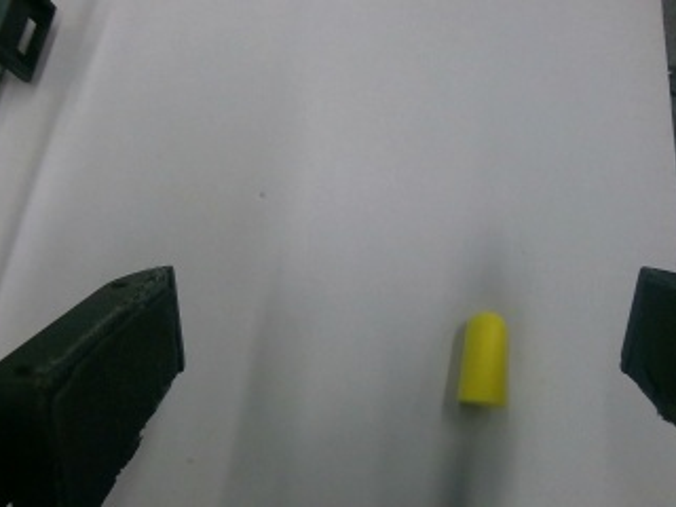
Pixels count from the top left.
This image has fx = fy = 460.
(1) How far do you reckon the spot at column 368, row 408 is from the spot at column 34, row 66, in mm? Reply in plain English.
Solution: A straight line from the spot at column 368, row 408 to the spot at column 34, row 66 would be 143 mm long.
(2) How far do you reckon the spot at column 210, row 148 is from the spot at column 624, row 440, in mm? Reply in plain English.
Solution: A straight line from the spot at column 210, row 148 to the spot at column 624, row 440 would be 148 mm long.
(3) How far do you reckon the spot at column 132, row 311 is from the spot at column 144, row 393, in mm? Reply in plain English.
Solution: A straight line from the spot at column 132, row 311 to the spot at column 144, row 393 would be 14 mm long.
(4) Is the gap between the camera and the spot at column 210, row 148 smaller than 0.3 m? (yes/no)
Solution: Yes.
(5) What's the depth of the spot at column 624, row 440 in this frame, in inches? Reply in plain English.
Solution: From the viewpoint of this photo, the spot at column 624, row 440 is 4.8 in away.
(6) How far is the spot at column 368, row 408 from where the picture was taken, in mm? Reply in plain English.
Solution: The spot at column 368, row 408 appears at a camera distance of 126 mm.
